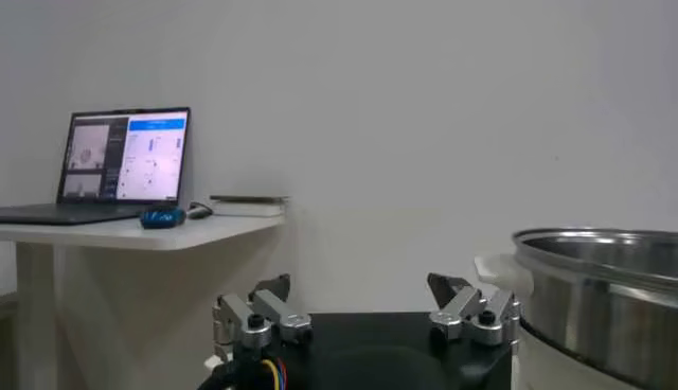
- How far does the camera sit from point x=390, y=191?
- 708 mm
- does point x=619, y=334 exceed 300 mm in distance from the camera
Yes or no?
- no
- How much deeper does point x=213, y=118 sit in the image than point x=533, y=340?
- 519 mm
